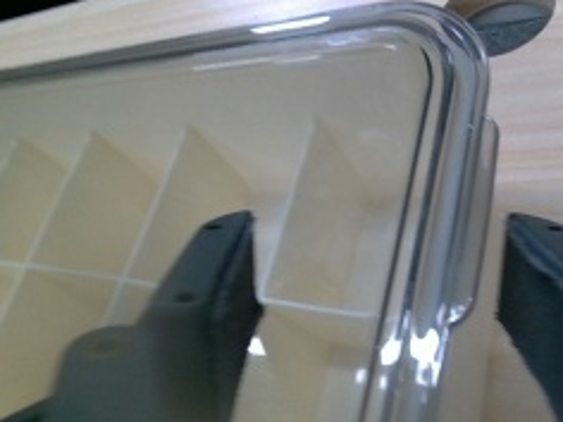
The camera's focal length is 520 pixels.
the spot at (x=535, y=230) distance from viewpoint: 8.8 centimeters
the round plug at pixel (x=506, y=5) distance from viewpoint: 22.7 centimeters
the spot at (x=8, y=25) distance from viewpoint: 49.5 centimeters
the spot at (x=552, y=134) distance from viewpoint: 17.7 centimeters
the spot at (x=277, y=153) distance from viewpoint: 19.6 centimeters
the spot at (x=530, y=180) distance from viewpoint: 17.4 centimeters
